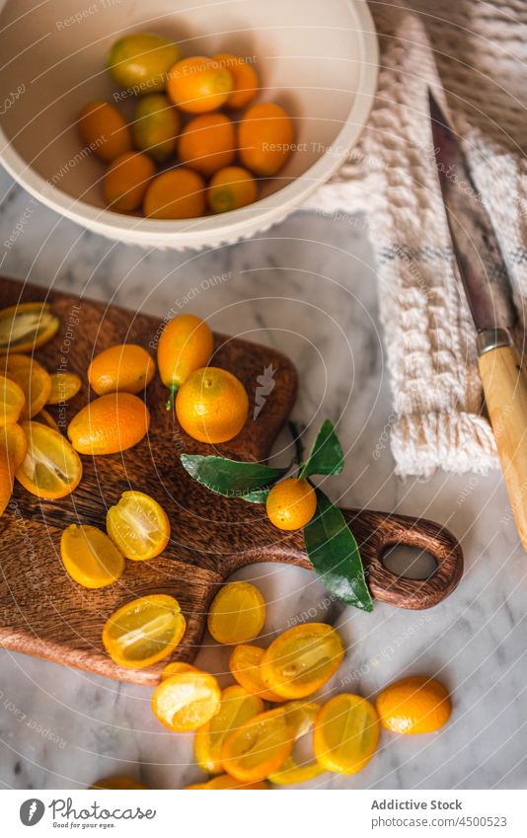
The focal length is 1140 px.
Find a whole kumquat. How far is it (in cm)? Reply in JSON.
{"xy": [183, 350], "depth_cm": 49.7}
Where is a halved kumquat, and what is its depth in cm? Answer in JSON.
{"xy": [224, 725], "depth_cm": 47.4}
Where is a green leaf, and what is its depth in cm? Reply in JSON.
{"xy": [337, 555], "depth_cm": 48.0}
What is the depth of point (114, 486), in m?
0.50
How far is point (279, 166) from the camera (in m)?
0.52
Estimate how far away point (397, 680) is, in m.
0.48
